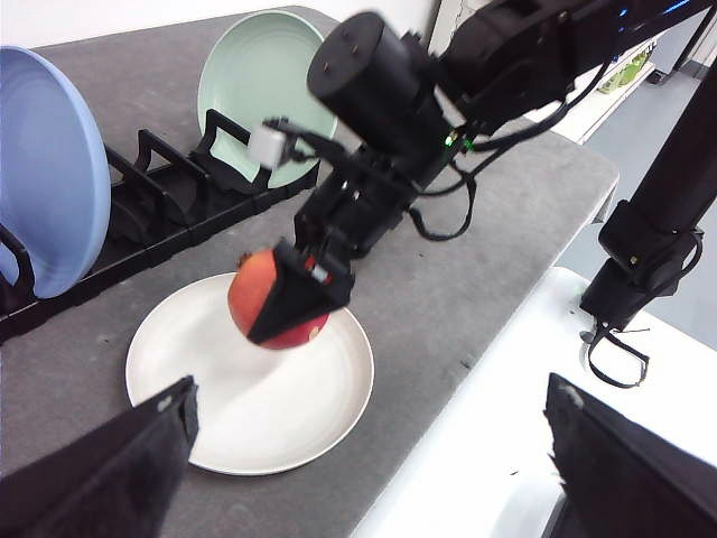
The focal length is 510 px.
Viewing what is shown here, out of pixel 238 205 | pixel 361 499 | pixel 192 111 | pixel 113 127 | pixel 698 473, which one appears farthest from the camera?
pixel 192 111

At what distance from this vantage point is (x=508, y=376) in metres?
0.52

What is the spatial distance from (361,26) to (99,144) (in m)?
0.22

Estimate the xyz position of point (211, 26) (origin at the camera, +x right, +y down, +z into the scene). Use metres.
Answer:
(-0.310, -0.464, 0.983)

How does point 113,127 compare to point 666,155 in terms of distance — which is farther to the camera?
point 113,127

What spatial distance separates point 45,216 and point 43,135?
0.233 feet

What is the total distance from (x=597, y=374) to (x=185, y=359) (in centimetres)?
41.5

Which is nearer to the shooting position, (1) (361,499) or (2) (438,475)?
(1) (361,499)

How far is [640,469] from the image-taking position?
0.09 metres

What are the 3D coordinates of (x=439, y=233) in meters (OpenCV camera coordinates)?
(0.088, -0.045, 0.665)

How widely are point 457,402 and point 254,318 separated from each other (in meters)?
0.22

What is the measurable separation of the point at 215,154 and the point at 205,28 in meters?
0.47

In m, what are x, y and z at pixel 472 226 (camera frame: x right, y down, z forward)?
(0.135, -0.056, 0.693)

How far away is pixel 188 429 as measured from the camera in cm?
11.5

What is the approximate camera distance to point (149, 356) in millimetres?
428

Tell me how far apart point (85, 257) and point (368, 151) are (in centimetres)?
23.5

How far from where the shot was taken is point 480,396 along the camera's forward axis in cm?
49.3

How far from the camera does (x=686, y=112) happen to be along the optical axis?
44.4cm

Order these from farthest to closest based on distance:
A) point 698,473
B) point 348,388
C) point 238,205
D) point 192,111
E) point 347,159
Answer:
point 192,111 > point 238,205 > point 348,388 > point 347,159 > point 698,473

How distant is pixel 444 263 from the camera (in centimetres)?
62.4

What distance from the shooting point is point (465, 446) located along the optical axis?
449mm

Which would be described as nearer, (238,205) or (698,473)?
(698,473)

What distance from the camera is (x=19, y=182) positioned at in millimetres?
463
